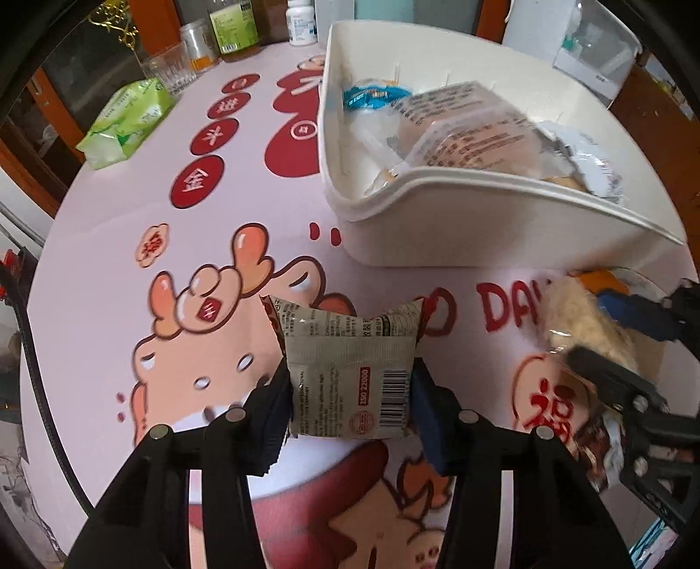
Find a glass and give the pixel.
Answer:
[171, 74]

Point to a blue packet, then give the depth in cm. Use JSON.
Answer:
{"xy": [372, 96], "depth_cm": 19.8}

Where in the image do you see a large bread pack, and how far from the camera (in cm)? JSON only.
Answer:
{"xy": [463, 127], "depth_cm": 11.0}

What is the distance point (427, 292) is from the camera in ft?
0.501

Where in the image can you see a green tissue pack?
(127, 122)

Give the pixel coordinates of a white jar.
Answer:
[302,22]

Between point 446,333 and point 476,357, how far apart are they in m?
0.023

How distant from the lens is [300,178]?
0.603 feet

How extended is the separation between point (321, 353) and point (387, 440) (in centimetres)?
6.8

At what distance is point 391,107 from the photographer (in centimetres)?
12.7

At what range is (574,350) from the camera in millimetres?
107

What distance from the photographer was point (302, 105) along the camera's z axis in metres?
0.222

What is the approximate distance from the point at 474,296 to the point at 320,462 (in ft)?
0.425

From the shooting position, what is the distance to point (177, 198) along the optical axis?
0.184 m

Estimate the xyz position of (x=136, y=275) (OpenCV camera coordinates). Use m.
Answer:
(-0.163, -0.017, 0.161)

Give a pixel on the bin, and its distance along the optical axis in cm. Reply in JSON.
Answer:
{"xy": [481, 228], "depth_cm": 10.7}

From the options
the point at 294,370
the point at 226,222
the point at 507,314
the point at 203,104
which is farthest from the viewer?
the point at 203,104

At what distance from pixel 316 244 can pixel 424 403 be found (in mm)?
115

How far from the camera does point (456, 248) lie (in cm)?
12.9

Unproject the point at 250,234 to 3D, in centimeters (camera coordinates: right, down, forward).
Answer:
(-6.5, -4.1, 16.8)

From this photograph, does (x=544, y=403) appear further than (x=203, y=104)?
No

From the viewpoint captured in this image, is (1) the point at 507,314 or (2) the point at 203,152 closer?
(1) the point at 507,314

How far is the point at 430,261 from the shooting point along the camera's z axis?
0.147 meters
